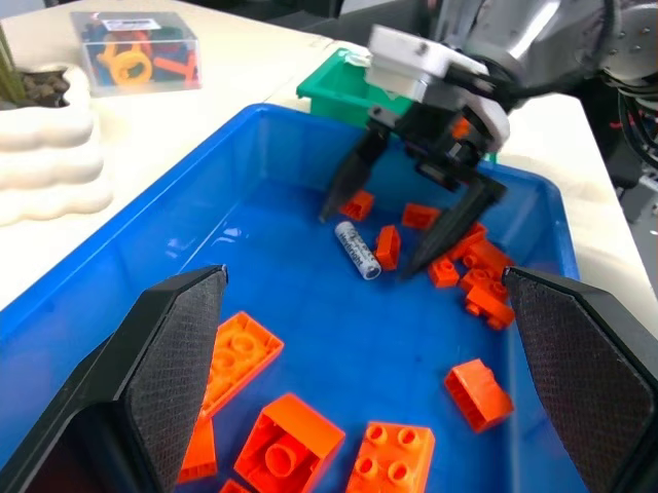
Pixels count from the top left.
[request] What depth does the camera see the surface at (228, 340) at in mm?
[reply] around 204 mm
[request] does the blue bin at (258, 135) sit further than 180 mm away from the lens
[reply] yes
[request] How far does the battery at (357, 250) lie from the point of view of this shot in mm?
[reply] around 266 mm
